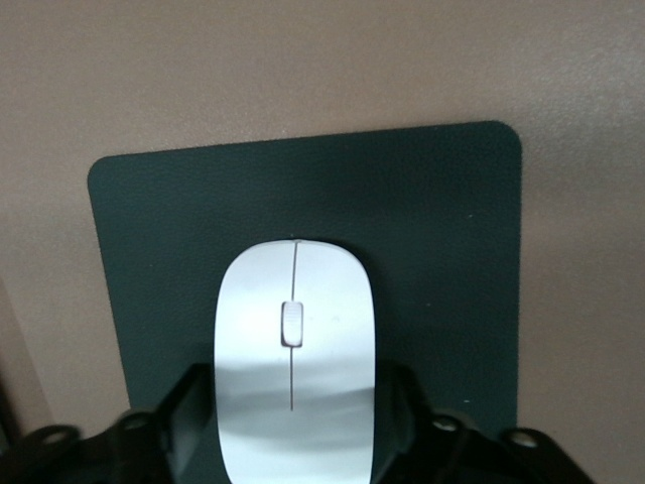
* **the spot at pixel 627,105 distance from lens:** 13.2 cm
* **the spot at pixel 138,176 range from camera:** 15.0 cm
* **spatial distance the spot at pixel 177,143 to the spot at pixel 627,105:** 16.0 cm
